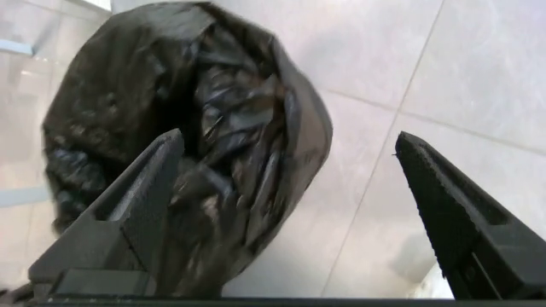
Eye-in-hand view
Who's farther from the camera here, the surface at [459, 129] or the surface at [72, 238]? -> Of the pair the surface at [459, 129] and the surface at [72, 238], the one farther out is the surface at [459, 129].
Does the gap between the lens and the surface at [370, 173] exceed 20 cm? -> yes
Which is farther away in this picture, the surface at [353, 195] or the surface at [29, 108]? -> Measured from the camera, the farther of the surface at [353, 195] and the surface at [29, 108] is the surface at [29, 108].
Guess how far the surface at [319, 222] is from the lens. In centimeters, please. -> The surface at [319, 222] is at a depth of 43.1 cm.
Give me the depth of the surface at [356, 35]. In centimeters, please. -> The picture puts the surface at [356, 35] at a depth of 40.3 cm.
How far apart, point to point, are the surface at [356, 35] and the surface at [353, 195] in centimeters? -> As the crow flies, the surface at [356, 35] to the surface at [353, 195] is 23.6 cm.
